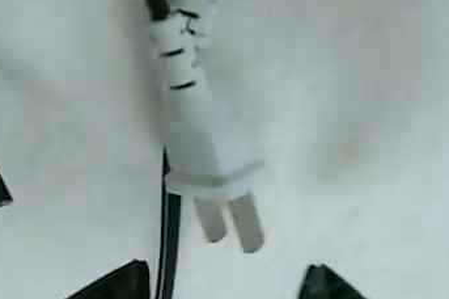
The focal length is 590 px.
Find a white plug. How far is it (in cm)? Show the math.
Location: (215, 165)
Edge pixels: (157, 68), (255, 251)
Span in pixels = √((255 − 157)² + (251 − 68)²) = 208 px
Physical span ≈ 5.1 cm
Depth = focal length × physical span ÷ span in pixels = 590 × 5.1 ÷ 208 = 14.5 cm
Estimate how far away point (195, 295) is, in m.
0.157
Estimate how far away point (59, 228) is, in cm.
15.5
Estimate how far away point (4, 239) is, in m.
0.159
